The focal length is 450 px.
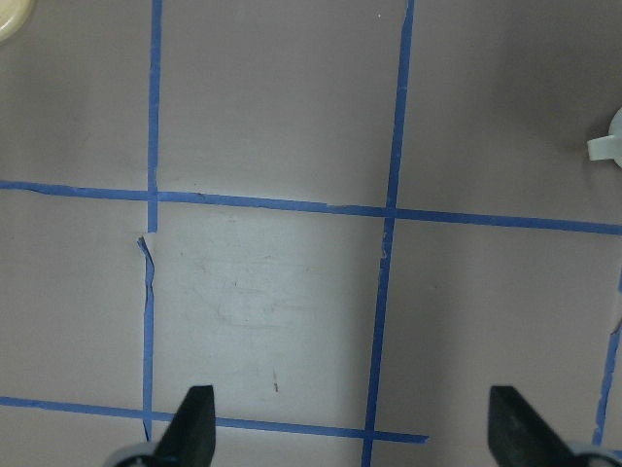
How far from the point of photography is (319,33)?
1.415 ft

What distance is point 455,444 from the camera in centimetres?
48.1

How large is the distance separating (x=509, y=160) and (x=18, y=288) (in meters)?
0.522

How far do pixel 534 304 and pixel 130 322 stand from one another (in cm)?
41.9

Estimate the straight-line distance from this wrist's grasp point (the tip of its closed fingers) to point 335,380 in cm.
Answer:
33.1

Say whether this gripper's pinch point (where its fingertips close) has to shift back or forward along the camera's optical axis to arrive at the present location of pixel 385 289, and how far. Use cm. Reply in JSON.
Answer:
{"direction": "forward", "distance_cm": 30.1}

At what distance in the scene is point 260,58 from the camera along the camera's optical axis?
1.431 feet

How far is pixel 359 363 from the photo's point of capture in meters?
0.473

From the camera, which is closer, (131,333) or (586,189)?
(586,189)

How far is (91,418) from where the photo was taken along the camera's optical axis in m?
0.491

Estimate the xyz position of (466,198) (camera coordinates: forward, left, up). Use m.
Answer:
(0.447, -0.150, 0.034)

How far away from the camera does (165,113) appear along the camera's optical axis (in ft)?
1.464

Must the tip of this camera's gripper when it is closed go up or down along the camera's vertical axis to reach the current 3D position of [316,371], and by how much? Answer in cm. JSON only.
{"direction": "down", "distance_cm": 8.8}

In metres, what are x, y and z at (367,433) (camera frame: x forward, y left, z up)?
(0.483, -0.056, -0.215)

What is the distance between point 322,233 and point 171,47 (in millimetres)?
235

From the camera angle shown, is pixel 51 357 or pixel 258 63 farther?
pixel 51 357

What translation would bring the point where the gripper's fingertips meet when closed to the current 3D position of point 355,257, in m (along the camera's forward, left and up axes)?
(0.298, -0.029, 0.034)

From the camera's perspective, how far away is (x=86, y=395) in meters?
0.488

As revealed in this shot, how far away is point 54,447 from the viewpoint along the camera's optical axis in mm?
497

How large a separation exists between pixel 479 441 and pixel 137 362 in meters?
0.375

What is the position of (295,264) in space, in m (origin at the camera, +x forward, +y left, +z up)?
(0.461, 0.020, -0.032)

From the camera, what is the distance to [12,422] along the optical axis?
0.495 meters

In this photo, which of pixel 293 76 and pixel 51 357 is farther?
pixel 51 357

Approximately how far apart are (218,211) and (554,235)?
1.112ft

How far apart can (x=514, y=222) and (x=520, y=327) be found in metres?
0.109
